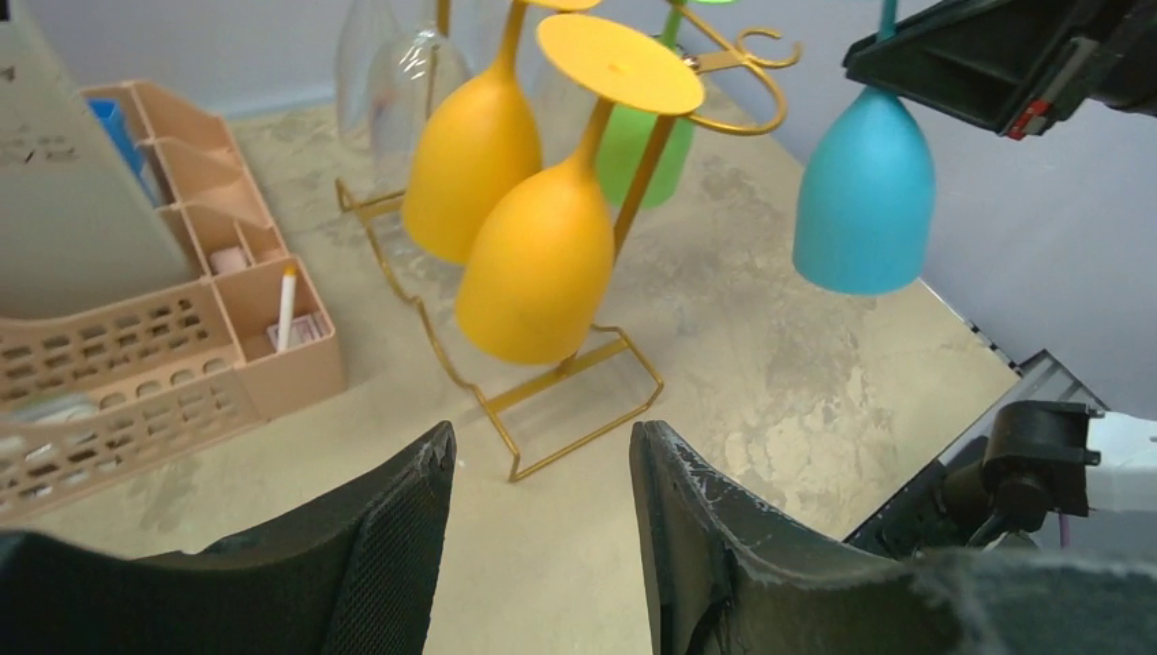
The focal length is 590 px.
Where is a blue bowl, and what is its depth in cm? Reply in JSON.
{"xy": [864, 190], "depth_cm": 32.3}
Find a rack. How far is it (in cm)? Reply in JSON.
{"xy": [543, 459], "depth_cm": 50.4}
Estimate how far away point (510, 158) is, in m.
0.326
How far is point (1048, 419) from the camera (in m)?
0.468
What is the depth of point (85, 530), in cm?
39.9
